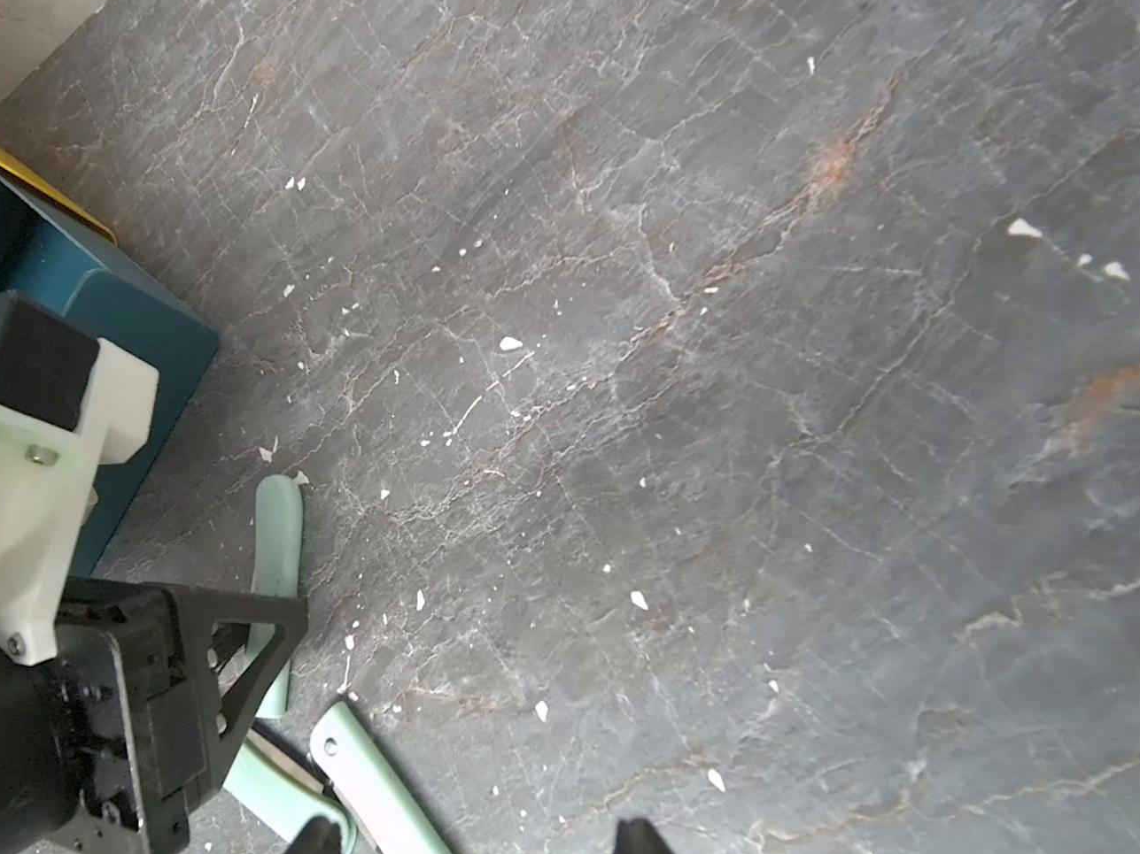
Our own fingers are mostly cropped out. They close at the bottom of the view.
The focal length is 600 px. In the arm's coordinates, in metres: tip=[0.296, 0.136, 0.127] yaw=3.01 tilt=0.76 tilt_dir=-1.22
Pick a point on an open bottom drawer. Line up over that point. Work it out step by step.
Open bottom drawer: pixel (125, 322)
Going straight down, the gripper lands at: (627, 730)
Gap right in the image ≈ -0.201 m
Gap up in the image ≈ 0.153 m
Image right, in the arm's axes = (cos(yaw), sin(yaw)) = (cos(3.01), sin(3.01)) = (-0.991, 0.131)
Image up, in the arm's axes = (-sin(yaw), cos(yaw)) = (-0.131, -0.991)
Move = gap right × image right + gap up × image up = -0.201 × (-0.991, 0.131) + 0.153 × (-0.131, -0.991) = (0.179, -0.178) m
Goal = tip + move = (0.296, 0.136) + (0.179, -0.178) = (0.475, -0.042) m
Distance to move = √(0.179² + (-0.178)²) = 0.252 m
Lined up to begin with (within 0.02 m)? 0.252 ≥ 0.02, so no
